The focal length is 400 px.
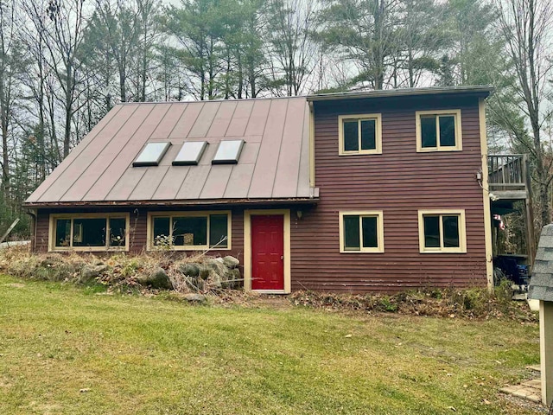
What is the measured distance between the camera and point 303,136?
12719 mm

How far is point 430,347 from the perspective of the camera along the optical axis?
6.30 meters

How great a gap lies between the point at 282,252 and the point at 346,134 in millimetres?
3648

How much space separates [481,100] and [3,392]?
35.9 ft

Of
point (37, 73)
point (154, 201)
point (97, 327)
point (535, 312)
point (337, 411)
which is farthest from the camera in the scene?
point (37, 73)

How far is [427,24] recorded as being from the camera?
17812mm

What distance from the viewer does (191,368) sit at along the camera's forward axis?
4.48 metres

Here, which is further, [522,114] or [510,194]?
[522,114]

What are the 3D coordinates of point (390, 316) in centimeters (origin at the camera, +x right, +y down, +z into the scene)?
(250, 238, 873)

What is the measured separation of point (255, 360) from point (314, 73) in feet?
60.6

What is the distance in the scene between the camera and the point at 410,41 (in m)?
18.0

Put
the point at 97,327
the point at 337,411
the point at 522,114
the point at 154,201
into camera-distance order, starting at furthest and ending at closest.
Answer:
the point at 522,114
the point at 154,201
the point at 97,327
the point at 337,411

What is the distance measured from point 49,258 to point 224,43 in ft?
50.2

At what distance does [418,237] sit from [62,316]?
8000 mm

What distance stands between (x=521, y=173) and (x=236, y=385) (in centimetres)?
936

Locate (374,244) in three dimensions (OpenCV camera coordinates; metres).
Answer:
(2.54, 0.95, 10.30)

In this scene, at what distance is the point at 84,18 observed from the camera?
19.5m

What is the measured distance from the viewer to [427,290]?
973 cm

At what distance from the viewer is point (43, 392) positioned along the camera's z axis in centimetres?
366

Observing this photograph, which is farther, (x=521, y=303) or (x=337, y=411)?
(x=521, y=303)

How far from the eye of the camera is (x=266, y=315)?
7.79 meters

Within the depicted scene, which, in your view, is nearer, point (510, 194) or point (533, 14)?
point (510, 194)

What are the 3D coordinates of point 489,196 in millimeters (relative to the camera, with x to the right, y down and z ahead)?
(5282, -268, 9852)
